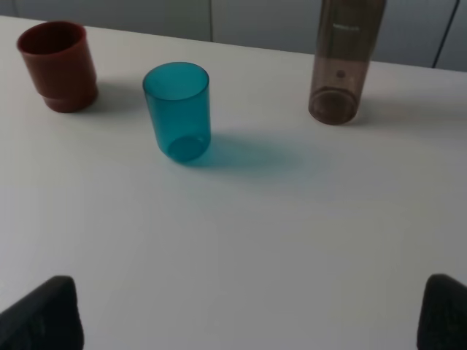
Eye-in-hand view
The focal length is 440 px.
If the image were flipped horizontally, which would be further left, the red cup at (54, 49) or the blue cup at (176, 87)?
The blue cup
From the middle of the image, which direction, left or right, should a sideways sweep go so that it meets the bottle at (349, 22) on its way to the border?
Right
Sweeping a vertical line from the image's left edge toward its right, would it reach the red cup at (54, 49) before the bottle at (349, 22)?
Yes
